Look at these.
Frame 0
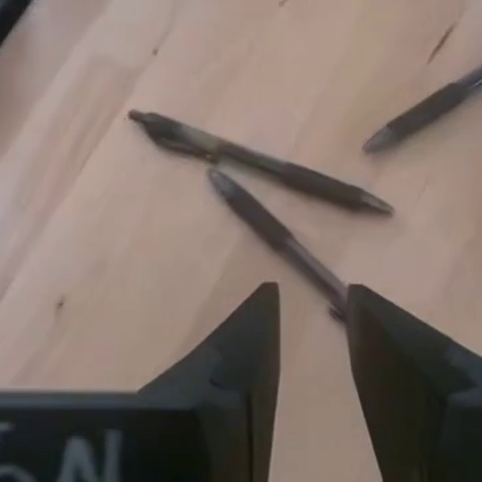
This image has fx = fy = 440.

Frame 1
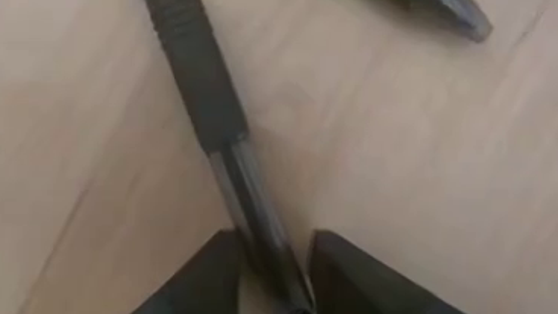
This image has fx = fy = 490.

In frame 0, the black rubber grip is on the right.
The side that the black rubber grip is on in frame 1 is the left.
